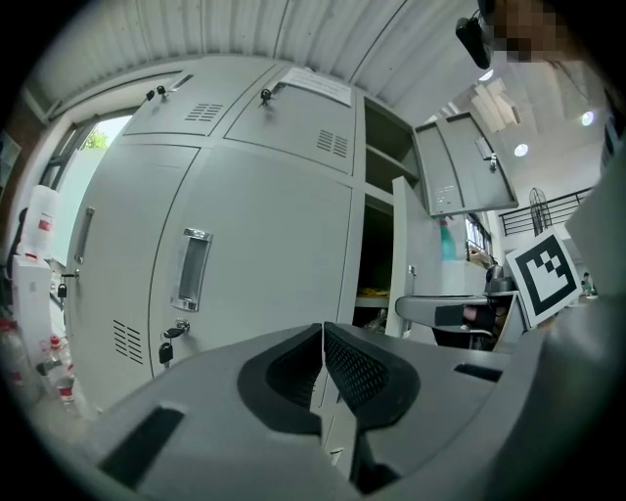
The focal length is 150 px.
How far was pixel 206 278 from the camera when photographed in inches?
6.69

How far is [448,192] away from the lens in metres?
0.337

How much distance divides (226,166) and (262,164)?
2.35 inches

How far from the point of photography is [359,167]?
11.36 inches

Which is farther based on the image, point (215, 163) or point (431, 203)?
point (431, 203)

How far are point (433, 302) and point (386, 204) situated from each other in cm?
24.1

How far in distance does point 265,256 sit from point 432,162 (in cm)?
58.4

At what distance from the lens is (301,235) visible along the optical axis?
8.84 inches

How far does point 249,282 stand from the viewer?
190mm

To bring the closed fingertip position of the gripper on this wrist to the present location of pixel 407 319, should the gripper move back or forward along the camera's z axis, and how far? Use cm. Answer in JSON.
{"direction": "forward", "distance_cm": 3.4}

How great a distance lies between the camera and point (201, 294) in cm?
16.3

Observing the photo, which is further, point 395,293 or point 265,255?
point 265,255

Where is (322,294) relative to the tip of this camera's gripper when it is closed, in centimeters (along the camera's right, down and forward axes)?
(-0.1, 1.4, 11.3)

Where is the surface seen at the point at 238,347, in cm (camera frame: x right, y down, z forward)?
(-4.4, 5.4, 6.7)

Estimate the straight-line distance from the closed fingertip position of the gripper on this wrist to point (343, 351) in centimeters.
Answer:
3.2

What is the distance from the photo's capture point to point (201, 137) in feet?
0.616

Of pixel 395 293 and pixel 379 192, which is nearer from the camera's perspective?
pixel 395 293

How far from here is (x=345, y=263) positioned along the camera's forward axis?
243mm

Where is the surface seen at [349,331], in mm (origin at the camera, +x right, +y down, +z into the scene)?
(22, 56, 93)

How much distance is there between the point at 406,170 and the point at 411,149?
189 mm

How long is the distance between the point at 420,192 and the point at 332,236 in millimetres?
441

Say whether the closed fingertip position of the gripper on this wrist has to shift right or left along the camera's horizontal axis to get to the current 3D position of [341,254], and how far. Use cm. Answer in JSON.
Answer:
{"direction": "right", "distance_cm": 3.2}

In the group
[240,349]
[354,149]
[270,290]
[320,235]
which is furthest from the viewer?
[354,149]

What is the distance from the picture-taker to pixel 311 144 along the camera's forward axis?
0.847ft

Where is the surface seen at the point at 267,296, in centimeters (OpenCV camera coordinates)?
(-7.0, 6.5, 19.5)

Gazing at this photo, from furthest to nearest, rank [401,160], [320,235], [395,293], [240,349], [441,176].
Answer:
[401,160] → [441,176] → [320,235] → [395,293] → [240,349]
